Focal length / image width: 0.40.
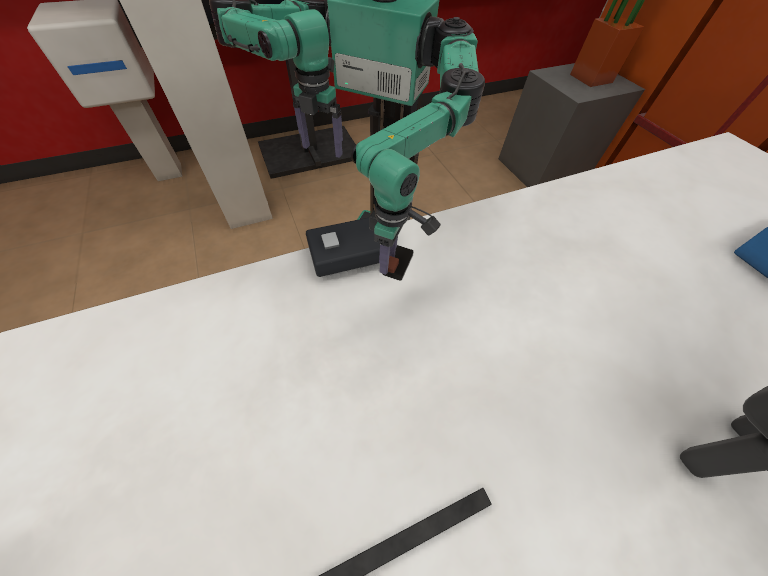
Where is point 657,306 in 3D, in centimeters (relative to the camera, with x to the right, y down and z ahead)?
(74.4, 5.0, 88.3)

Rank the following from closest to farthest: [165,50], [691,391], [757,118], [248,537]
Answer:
1. [248,537]
2. [691,391]
3. [165,50]
4. [757,118]

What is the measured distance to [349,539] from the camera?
22.57 inches

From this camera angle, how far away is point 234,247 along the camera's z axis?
193.8 centimetres

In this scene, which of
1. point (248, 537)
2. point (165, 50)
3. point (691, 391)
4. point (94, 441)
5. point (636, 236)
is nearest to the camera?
point (248, 537)

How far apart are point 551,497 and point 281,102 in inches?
111.55

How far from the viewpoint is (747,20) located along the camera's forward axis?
4.909 feet

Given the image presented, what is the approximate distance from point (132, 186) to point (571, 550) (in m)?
2.88

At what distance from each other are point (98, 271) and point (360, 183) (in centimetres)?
164.6

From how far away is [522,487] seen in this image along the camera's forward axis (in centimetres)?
62.8

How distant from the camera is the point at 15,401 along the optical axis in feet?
2.25

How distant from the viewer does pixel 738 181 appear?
1.22 metres

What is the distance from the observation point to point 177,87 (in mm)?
1374

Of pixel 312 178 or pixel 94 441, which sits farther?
pixel 312 178

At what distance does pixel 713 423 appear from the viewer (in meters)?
0.71

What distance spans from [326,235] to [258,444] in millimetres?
529

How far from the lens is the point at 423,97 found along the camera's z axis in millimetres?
2914

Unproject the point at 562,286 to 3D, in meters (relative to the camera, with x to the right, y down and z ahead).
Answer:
(0.501, -0.004, 0.911)

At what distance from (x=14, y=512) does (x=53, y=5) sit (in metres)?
2.29

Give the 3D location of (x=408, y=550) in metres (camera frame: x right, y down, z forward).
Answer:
(0.042, 0.454, 0.562)

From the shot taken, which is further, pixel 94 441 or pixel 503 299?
pixel 503 299

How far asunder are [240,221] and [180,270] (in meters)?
0.44
